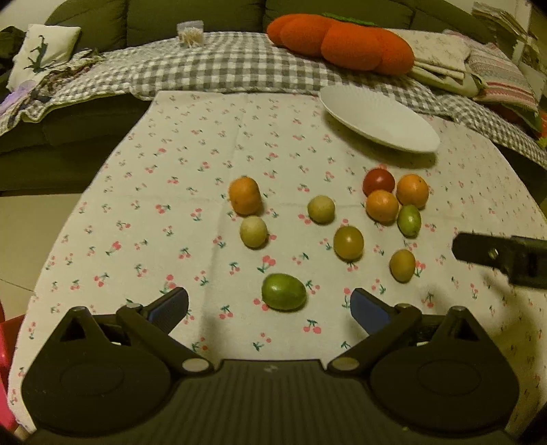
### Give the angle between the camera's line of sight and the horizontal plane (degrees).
~50°

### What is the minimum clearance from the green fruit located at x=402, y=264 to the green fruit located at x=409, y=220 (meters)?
~0.036 m

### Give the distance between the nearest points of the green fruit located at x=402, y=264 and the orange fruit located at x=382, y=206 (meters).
~0.045 m

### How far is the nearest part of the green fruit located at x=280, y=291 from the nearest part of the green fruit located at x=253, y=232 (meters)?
~0.041 m

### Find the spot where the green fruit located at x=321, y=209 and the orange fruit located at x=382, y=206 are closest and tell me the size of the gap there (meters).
~0.037 m

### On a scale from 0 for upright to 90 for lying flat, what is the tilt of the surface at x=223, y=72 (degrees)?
~50°

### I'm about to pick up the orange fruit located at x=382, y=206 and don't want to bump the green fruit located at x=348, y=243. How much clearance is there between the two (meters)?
~0.039 m

